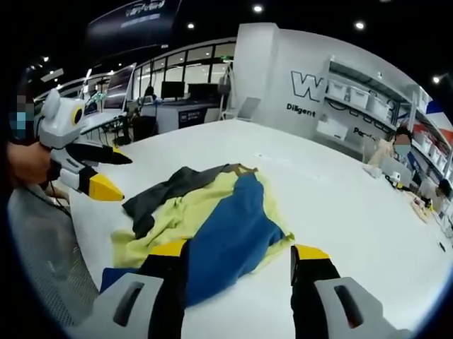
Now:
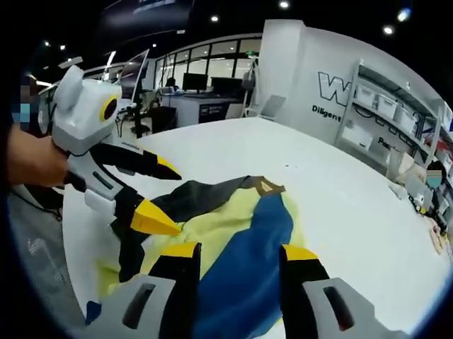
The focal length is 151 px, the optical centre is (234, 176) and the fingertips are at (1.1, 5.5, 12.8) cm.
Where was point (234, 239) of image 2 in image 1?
[220, 204]
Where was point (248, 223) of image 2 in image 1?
[230, 194]
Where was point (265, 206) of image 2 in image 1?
[242, 182]
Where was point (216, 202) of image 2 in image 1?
[205, 182]
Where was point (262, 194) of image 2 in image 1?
[240, 175]
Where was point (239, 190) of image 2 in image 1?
[221, 173]
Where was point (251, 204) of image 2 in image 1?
[232, 182]
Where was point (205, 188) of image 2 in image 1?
[195, 172]
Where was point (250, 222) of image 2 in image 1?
[232, 193]
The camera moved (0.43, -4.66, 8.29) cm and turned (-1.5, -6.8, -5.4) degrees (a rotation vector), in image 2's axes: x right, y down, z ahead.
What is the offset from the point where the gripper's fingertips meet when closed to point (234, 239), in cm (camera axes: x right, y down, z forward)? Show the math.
Match in image 1: (220, 204)
Lens distortion: too large to triangulate
Depth by eye: about 19.3 cm
Right of the camera: about 0.0 cm
Down from the camera: about 8.7 cm
From the fingertips = (right, down, depth) - fingertips = (0.0, 8.7, 19.3) - (1.1, 5.5, 12.8) = (-1.1, 3.2, 6.5) cm
Between the fingers? no
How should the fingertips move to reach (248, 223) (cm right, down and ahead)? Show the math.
Match in image 1: (230, 194)
Lens distortion: small
Corrected for the turn = (230, 194) rotated by (1.5, 6.8, 5.4) degrees = (246, 190)
Parallax in y = 190 - 223 = -33 px
Pixels from centre = 190 - 176 = 14 px
Depth = (focal length * move down - pixels from centre * move ahead) / parallax = (151 * (-4.66) - 14 * 8.29) / (-33) = (-703.66 - 116.06) / (-33) = -819.72 / (-33) = 24.8 cm
Right of the camera: about 2.3 cm
Down from the camera: about 8.1 cm
From the fingertips = (right, down, depth) - fingertips = (2.3, 8.1, 24.8) - (1.1, 5.5, 12.8) = (1.2, 2.6, 12.0) cm
Between the fingers? no
